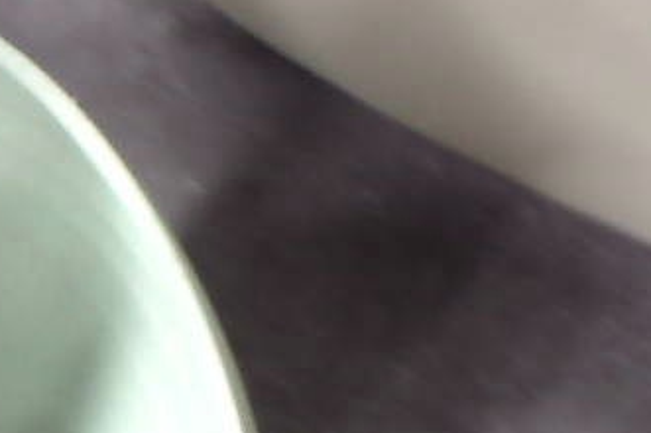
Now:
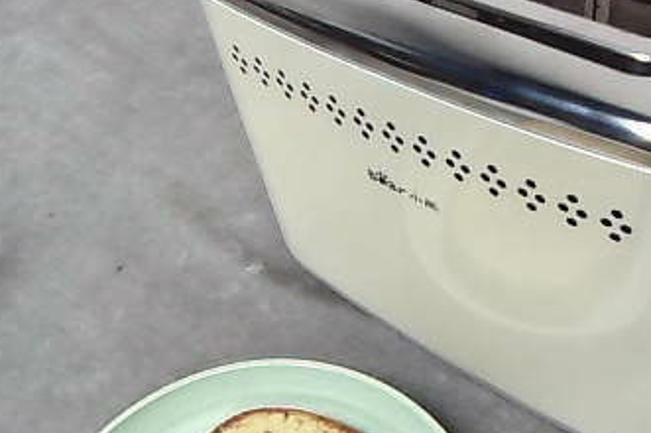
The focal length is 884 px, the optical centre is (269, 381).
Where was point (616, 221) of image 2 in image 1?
out of view
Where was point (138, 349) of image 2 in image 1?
hidden
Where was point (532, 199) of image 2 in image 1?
out of view
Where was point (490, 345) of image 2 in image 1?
[483, 107]
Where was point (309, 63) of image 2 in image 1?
out of view
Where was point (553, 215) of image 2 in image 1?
out of view
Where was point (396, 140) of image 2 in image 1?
out of view
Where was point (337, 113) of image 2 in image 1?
out of view
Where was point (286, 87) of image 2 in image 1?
out of view
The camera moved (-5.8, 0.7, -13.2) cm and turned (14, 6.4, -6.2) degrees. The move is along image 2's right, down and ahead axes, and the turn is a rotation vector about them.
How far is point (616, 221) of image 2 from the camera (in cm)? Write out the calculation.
Same point in image 1: out of view, so can't triangulate
Estimated depth: about 24.6 cm
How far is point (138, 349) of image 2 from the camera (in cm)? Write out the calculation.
Same point in image 1: hidden, so can't triangulate
Estimated depth: about 46.6 cm
